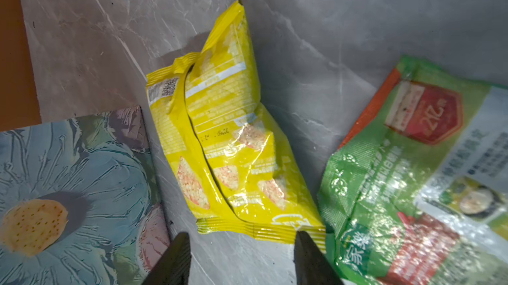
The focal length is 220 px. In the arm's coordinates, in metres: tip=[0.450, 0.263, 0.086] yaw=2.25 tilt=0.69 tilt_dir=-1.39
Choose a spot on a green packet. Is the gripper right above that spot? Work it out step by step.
Green packet: at (441, 197)
Where the gripper would land: (287, 201)
Error right in the image ≈ 0.068 m
Error up in the image ≈ 0.016 m
Image right, in the arm's axes = (cos(yaw), sin(yaw)) = (cos(2.25), sin(2.25)) = (-0.628, 0.778)
Image up, in the arm's axes = (-sin(yaw), cos(yaw)) = (-0.778, -0.628)
Move = error right * image right + error up * image up = 0.068 * (-0.628, 0.778) + 0.016 * (-0.778, -0.628) = (-0.055, 0.043) m
New position = tip + move = (0.450, 0.263) + (-0.055, 0.043) = (0.395, 0.306) m
Distance to move = sqrt((-0.055)^2 + 0.043^2) = 0.070 m
Lined up (within 0.02 m)? 0.070 >= 0.02, so no
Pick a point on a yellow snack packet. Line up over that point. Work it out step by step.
Yellow snack packet: at (226, 146)
Where the gripper would land: (287, 201)
Error right in the image ≈ -0.036 m
Error up in the image ≈ 0.027 m
Image right, in the arm's axes = (cos(yaw), sin(yaw)) = (cos(2.25), sin(2.25)) = (-0.628, 0.778)
Image up, in the arm's axes = (-sin(yaw), cos(yaw)) = (-0.778, -0.628)
Move = error right * image right + error up * image up = -0.036 * (-0.628, 0.778) + 0.027 * (-0.778, -0.628) = (0.002, -0.045) m
New position = tip + move = (0.450, 0.263) + (0.002, -0.045) = (0.452, 0.218) m
Distance to move = sqrt(0.002^2 + (-0.045)^2) = 0.045 m
Already lined up (within 0.02 m)? 0.045 >= 0.02, so no
